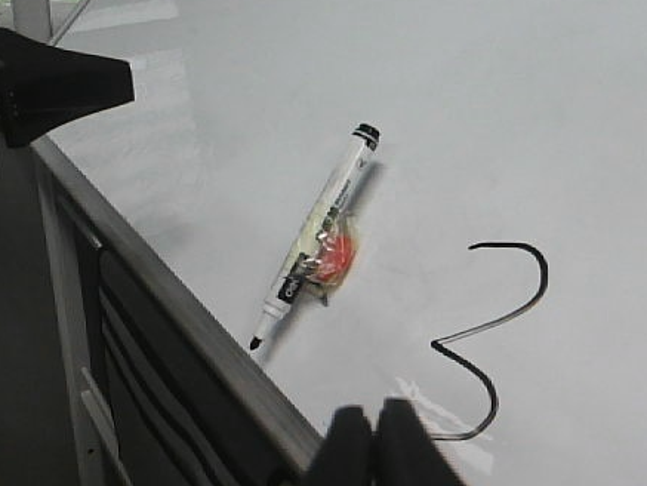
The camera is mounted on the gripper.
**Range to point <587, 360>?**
29.1 cm

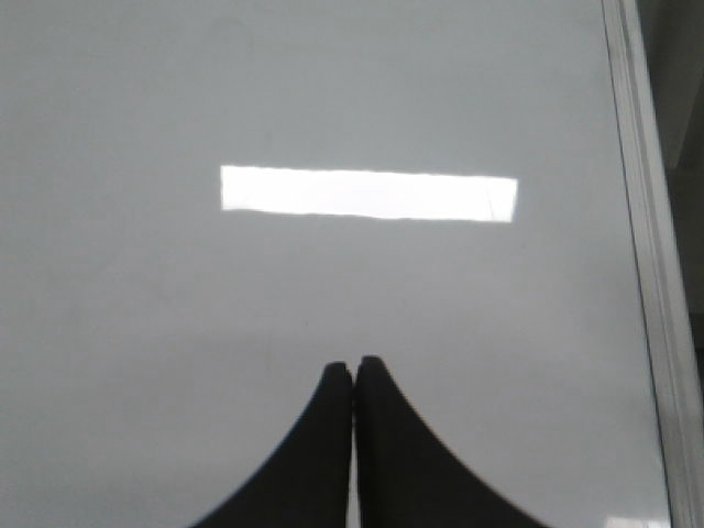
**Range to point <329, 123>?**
28.0 cm

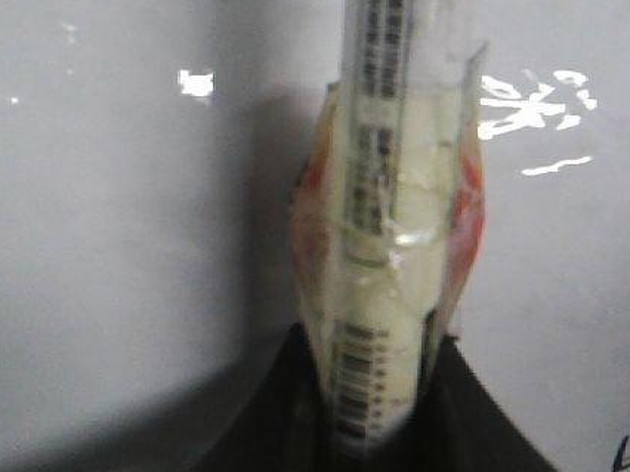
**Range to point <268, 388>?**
9.4 cm

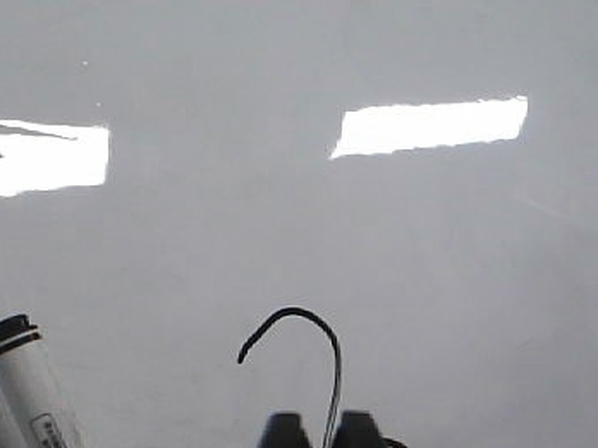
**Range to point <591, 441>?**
42.1 cm

